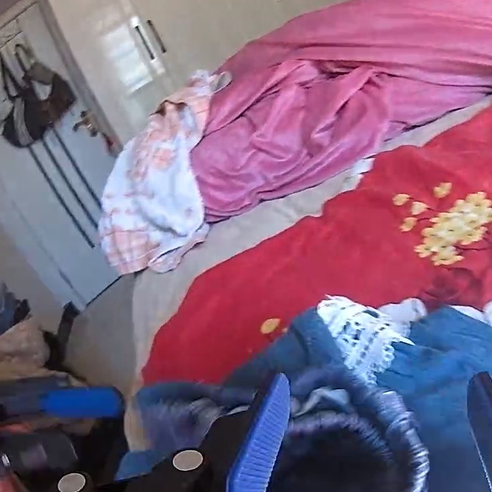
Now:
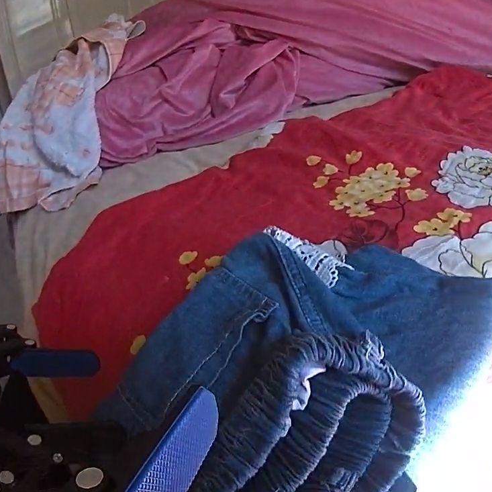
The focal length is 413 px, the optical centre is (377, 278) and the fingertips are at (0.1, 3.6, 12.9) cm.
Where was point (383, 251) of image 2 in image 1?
[456, 315]
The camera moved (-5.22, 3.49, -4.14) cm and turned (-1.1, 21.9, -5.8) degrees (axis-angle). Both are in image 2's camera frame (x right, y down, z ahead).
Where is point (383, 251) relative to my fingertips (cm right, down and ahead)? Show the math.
In image 1: (456, 315)
Lens distortion: small
Corrected for the turn = (456, 315) rotated by (1.1, -21.9, 5.8) degrees = (293, 307)
Parallax in x = 293 − 383 = -90 px
Pixels from centre = 293 − 377 = -84 px
Depth = (focal length × move right − pixels from centre × move ahead) / parallax = (413 × (-5.22) − (-84) × (-4.14)) / (-90) = (-2155.86 − 347.76) / (-90) = -2503.62 / (-90) = 27.8 cm
Right of the camera = (x − centre x) × depth / focal length = (383 − 377) × 27.8 / 413 = 0.4 cm
Down from the camera = (y − centre y) × depth / focal length = (251 − 278) × 27.8 / 413 = -1.8 cm
From the fingertips = (right, down, depth) − fingertips = (0.4, -1.8, 27.8) − (0.1, 3.6, 12.9) = (0.3, -5.4, 14.9) cm
If I closed now, would that point be between the fingertips? no
